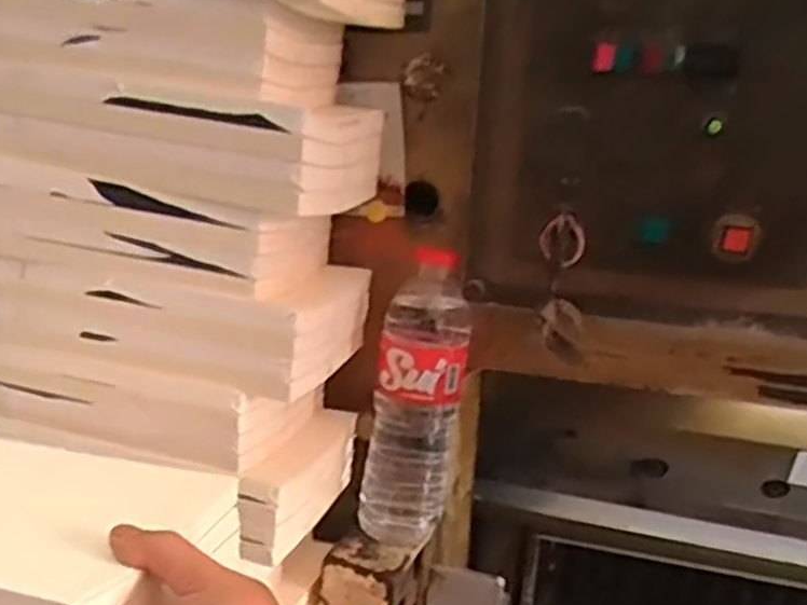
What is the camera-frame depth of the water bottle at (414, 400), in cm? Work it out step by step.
Opposite edges: (438, 248), (396, 549)
True size parallel to the image plane: about 23.5 cm
Size in the image = sqrt((438 - 396)^2 + (549 - 248)^2) = 304 px
Focal length: about 830 px
Distance = focal length * true size / size in the image = 830 * 23.5 / 304 = 64.2 cm
